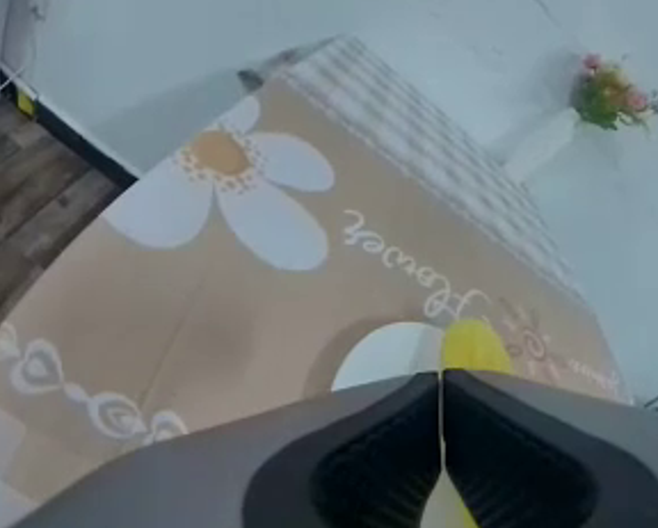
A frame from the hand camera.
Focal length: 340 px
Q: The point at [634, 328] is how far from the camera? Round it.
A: The point at [634, 328] is at a depth of 102cm.
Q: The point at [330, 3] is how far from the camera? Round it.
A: The point at [330, 3] is at a depth of 58cm.
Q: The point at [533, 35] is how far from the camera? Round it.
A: The point at [533, 35] is at a depth of 51cm.
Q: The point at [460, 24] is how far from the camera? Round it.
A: The point at [460, 24] is at a depth of 54cm.
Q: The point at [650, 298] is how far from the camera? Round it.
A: The point at [650, 298] is at a depth of 90cm.
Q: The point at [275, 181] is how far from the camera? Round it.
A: The point at [275, 181] is at a depth of 24cm.
